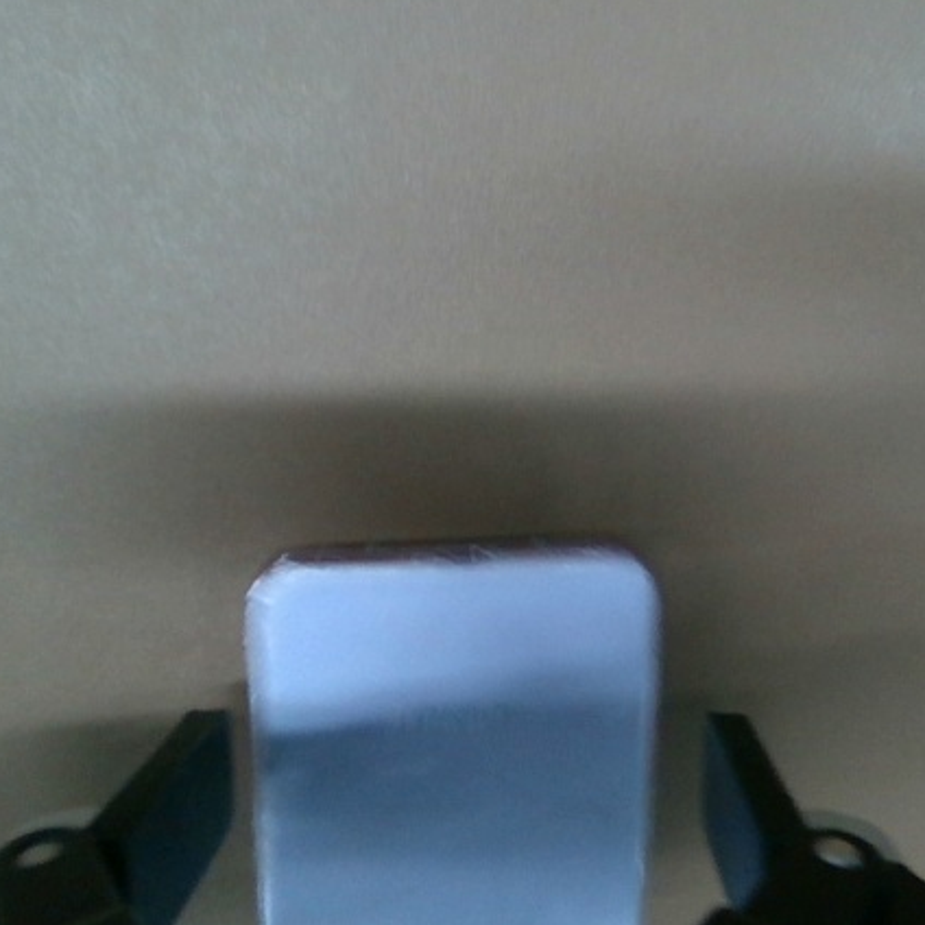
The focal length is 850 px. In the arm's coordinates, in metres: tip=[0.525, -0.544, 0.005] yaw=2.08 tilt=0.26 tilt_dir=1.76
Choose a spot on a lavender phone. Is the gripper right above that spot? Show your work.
Lavender phone: at (448, 723)
Where the gripper would land: (468, 737)
Offset right in the image ~ -0.007 m
Offset up in the image ~ 0.016 m
Image right, in the arm's axes = (cos(yaw), sin(yaw)) = (cos(2.08), sin(2.08)) = (-0.487, 0.873)
Image up, in the arm's axes = (-sin(yaw), cos(yaw)) = (-0.873, -0.487)
Move = offset right * image right + offset up * image up = -0.007 * (-0.487, 0.873) + 0.016 * (-0.873, -0.487) = (-0.011, -0.014) m
New position = tip + move = (0.525, -0.544) + (-0.011, -0.014) = (0.514, -0.558) m
Distance to move = sqrt((-0.011)**2 + (-0.014)**2) = 0.018 m
Lined up (within 0.02 m)? 0.018 < 0.02, so yes
